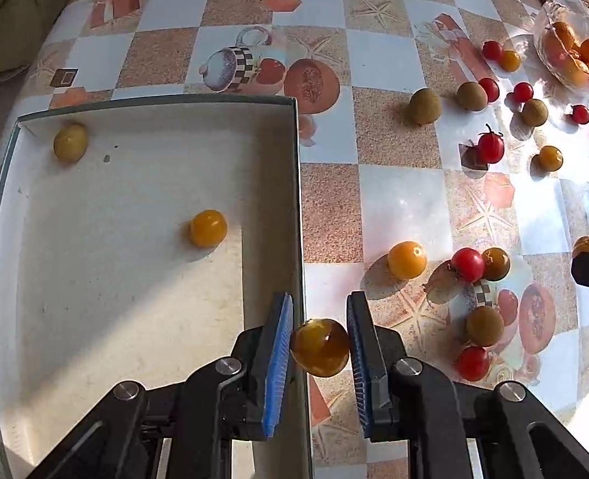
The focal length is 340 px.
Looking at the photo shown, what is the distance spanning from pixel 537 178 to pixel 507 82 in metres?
0.10

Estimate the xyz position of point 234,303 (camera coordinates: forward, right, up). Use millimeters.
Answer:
(194, -35, -37)

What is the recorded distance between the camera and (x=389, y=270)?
0.676 feet

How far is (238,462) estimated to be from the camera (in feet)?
0.56

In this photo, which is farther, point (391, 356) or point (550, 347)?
point (550, 347)

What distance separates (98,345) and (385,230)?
0.652 feet

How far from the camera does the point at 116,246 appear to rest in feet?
0.64

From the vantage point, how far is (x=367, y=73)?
237 millimetres

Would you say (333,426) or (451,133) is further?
(451,133)

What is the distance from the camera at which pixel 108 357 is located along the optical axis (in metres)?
0.18

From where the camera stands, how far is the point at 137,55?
0.23 m

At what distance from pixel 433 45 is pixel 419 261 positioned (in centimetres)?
20.4

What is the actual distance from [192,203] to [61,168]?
114 mm

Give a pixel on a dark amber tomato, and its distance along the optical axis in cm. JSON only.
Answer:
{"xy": [319, 347], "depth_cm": 11.3}

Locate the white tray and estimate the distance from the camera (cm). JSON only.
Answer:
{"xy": [295, 191], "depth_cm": 17.8}

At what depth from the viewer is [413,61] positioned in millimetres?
244

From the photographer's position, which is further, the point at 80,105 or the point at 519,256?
the point at 519,256

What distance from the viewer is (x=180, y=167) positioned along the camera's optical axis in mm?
210

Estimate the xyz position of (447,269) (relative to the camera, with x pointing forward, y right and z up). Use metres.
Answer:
(0.208, 0.100, -0.021)
